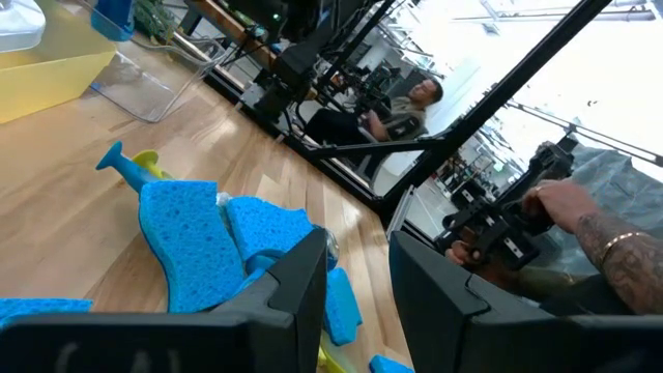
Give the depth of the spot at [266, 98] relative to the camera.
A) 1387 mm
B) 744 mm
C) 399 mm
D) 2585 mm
B
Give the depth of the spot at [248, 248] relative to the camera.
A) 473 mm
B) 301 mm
B
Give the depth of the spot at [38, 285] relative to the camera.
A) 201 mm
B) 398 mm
A
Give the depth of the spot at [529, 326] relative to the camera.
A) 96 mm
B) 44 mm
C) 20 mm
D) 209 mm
B
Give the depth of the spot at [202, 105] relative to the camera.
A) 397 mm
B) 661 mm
B
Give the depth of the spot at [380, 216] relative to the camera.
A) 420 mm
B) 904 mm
B
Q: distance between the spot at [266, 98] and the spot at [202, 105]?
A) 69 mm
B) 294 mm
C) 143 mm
C
